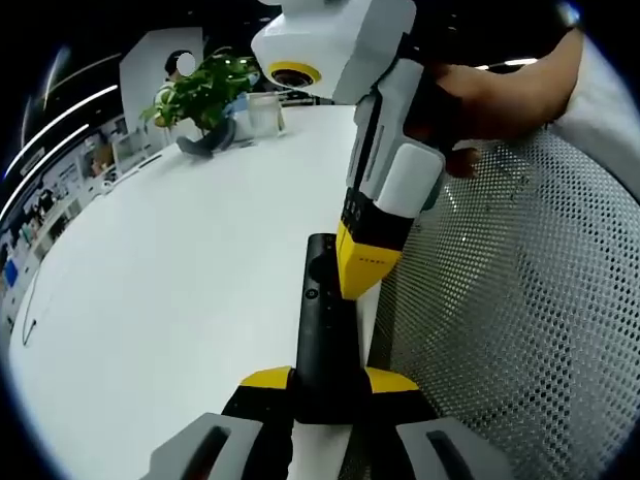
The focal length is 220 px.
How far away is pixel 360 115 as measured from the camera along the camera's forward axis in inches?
4.96

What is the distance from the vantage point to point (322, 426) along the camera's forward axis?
0.302 ft

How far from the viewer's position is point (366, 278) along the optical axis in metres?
0.113

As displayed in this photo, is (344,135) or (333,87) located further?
(344,135)

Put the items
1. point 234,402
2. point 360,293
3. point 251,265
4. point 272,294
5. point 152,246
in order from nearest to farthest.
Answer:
point 234,402 < point 360,293 < point 272,294 < point 251,265 < point 152,246

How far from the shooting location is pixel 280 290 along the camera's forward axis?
0.562ft

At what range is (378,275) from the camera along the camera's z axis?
0.111 metres

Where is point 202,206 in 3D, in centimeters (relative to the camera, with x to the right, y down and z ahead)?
(-17.4, -5.2, 29.0)

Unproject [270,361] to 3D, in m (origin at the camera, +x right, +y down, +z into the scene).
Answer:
(-0.034, 0.080, 0.126)

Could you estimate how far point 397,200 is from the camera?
83 millimetres

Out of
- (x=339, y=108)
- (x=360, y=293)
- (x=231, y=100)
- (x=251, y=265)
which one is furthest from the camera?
(x=339, y=108)

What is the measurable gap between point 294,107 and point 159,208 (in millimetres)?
1137

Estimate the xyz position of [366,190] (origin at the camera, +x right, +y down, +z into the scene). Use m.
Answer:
(0.020, -0.021, 0.091)

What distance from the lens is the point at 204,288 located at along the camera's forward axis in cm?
17.6

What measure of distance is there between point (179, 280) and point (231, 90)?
22.38 inches

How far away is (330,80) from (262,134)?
1.801ft

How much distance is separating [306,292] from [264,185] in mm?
222

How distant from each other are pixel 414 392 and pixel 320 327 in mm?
62

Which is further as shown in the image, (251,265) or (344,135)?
(344,135)

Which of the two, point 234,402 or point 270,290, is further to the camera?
point 270,290

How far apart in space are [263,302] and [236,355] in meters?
0.047

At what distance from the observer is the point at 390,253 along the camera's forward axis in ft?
0.328

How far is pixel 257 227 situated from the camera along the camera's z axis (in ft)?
0.781
